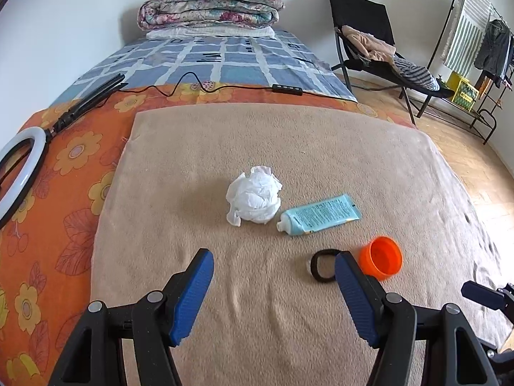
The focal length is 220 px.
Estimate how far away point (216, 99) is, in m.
0.383
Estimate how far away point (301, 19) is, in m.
1.208
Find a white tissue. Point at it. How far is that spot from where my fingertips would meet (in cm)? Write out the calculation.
Where the fingertips would meet: at (272, 254), depth ≈ 13.1 cm
White tissue: at (252, 197), depth ≈ 20.4 cm
Ahead = object depth − fingertip depth = 20.4 − 13.1 = 7.3 cm
Right of the fingertips ≈ -1.8 cm
Down from the fingertips ≈ -3.4 cm
Distance = √(ahead² + right² + down²) = √(7.3² + (-1.8)² + (-3.4)²) = 8.3 cm
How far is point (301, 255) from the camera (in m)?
0.210
